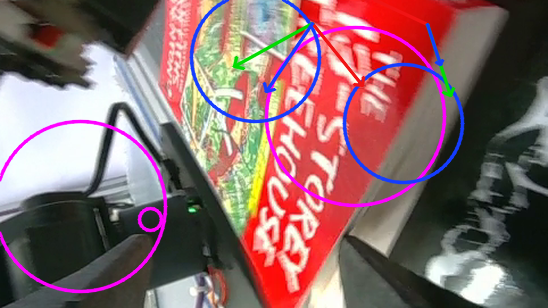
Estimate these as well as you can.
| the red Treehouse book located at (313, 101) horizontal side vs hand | Right |
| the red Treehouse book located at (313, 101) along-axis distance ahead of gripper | 1.4 in |
